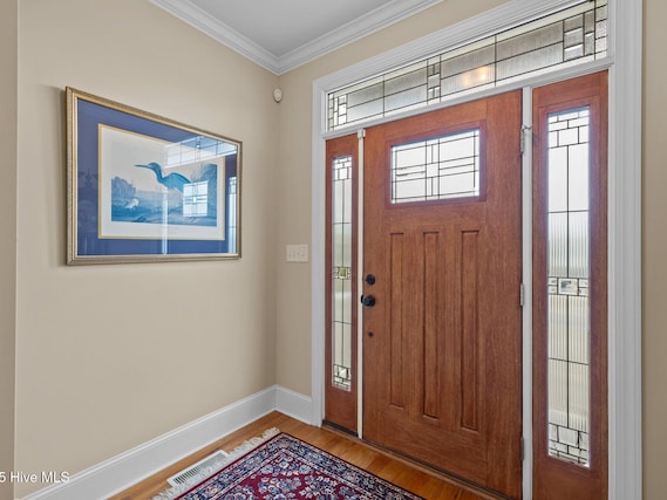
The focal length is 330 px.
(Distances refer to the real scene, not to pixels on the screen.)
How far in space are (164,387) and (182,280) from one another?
0.64m

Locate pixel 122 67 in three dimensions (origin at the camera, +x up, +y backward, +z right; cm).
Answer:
(99, -182, -114)

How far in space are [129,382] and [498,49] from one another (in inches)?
106

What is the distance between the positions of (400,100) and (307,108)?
2.50 feet

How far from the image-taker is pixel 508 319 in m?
1.69

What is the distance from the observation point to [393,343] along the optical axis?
2093 mm

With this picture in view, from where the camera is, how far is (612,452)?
1.42 meters

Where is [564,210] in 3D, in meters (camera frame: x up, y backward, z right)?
(0.19, -1.55, 1.09)

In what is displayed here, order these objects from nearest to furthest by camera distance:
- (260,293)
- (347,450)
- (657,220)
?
(657,220)
(347,450)
(260,293)

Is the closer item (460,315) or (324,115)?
(460,315)

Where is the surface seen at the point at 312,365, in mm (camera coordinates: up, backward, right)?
(-853, -2452, -155)

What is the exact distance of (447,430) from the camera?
1.88m

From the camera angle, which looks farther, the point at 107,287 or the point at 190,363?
the point at 190,363

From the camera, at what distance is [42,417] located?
155 centimetres

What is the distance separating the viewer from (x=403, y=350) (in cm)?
205

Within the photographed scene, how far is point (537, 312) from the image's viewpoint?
1614 mm

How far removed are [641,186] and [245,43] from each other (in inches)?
98.3

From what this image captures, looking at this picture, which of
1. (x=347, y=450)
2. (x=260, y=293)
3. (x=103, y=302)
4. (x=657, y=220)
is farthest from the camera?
(x=260, y=293)

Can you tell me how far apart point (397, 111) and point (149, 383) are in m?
2.22

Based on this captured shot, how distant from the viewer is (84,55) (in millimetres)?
1673

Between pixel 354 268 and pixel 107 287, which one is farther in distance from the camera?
pixel 354 268

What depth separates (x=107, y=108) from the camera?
5.68 ft

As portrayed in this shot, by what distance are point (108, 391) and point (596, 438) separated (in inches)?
93.7
